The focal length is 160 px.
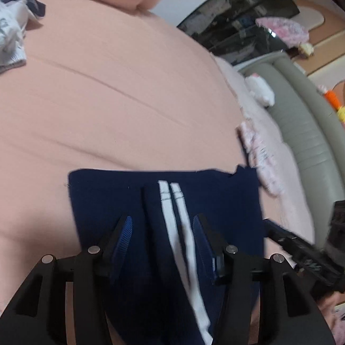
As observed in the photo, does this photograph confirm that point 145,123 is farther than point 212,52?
No

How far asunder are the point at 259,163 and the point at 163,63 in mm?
335

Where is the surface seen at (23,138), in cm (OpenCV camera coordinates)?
(-11.8, -2.8, 8.7)

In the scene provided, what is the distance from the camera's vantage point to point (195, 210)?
0.16 metres

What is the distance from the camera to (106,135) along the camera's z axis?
5.76 inches

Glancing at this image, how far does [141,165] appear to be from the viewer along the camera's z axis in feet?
0.52

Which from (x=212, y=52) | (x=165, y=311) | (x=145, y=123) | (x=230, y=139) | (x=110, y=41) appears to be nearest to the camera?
(x=165, y=311)

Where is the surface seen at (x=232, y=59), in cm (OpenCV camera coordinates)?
(76.3, -139.7, 157.1)

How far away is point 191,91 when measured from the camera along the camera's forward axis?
1.090 ft

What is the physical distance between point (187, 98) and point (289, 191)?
0.54m

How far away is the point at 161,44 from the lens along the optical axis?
1.261 feet

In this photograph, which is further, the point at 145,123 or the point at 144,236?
the point at 145,123

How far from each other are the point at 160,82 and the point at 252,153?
0.28 m

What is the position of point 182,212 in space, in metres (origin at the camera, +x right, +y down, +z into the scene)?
(0.009, 0.036, 0.147)

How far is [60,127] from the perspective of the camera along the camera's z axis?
115 mm

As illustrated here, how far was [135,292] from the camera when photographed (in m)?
0.10

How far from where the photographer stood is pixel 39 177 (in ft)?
0.29

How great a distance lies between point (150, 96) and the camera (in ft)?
0.73

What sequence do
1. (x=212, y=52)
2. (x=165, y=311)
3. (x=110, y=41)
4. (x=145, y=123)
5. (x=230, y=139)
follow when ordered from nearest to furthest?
(x=165, y=311) < (x=145, y=123) < (x=110, y=41) < (x=230, y=139) < (x=212, y=52)

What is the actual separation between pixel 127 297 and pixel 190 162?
0.577 feet

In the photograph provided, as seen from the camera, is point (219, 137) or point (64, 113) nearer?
point (64, 113)

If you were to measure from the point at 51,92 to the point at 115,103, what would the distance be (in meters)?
0.08

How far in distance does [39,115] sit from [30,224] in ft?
0.31
